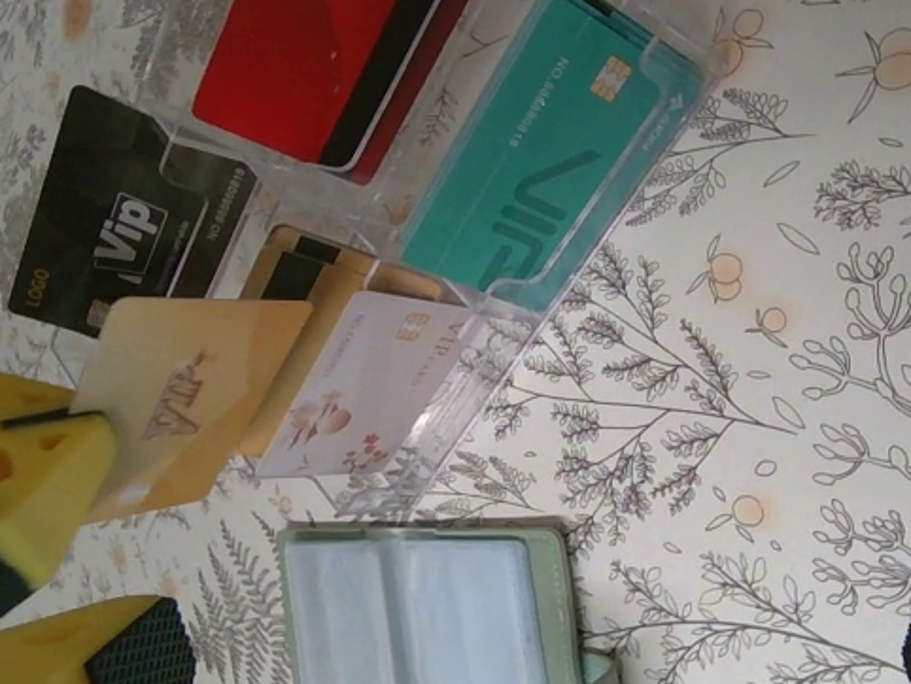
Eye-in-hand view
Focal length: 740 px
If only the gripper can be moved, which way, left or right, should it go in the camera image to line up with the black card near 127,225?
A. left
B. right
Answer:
A.
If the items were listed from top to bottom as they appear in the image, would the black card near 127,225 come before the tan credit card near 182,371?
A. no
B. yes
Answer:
B.
